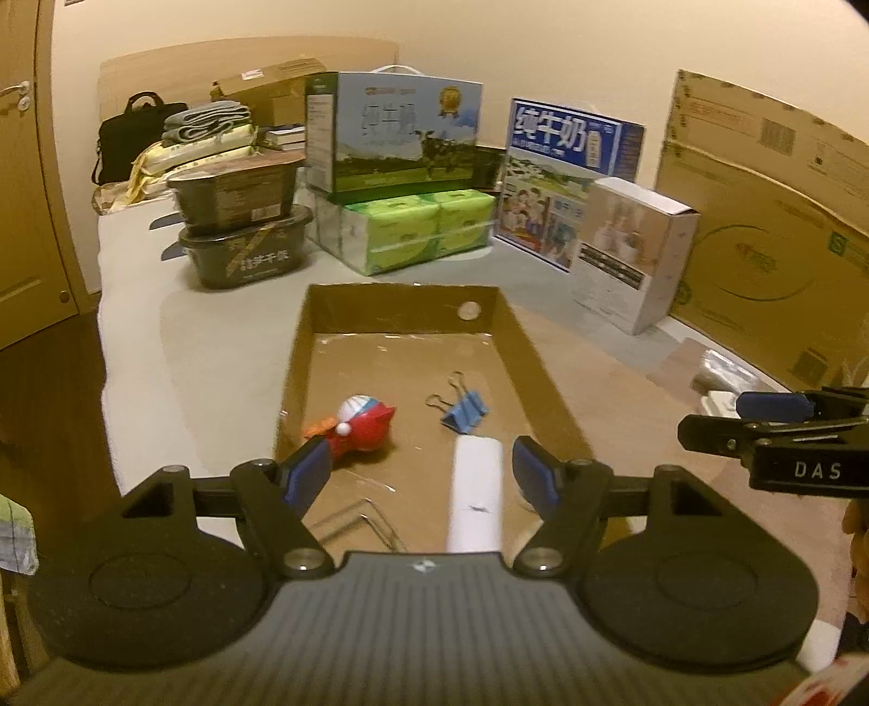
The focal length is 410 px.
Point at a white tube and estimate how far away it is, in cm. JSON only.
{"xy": [478, 459], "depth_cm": 31.2}
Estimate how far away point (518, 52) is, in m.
1.176
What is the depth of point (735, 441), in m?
0.132
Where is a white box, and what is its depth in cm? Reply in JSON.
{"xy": [635, 234], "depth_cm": 45.6}
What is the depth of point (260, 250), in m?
0.520
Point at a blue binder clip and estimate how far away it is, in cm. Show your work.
Pixel: (463, 415)
Endpoints: (440, 420), (475, 390)
Size in the image = sqrt((475 - 440)^2 + (420 - 390)^2) = 46 px
Real size: about 4.2 cm
Depth = focal length * real size / size in the image = 410 * 4.2 / 46 = 37.4 cm
